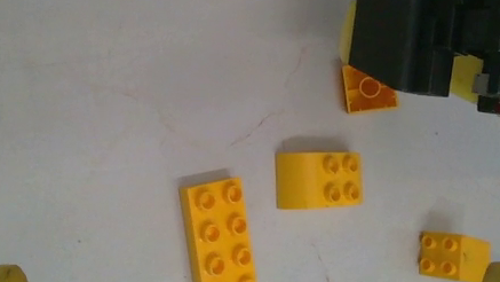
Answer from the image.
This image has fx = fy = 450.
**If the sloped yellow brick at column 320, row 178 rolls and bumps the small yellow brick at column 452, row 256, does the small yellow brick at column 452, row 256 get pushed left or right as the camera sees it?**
Right.

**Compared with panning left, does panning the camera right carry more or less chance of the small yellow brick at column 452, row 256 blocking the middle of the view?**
More.

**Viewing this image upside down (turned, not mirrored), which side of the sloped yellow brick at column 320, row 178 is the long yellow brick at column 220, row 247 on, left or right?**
Right.

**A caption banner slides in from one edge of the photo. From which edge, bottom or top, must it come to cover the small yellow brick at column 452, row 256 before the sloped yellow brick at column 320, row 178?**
Bottom.

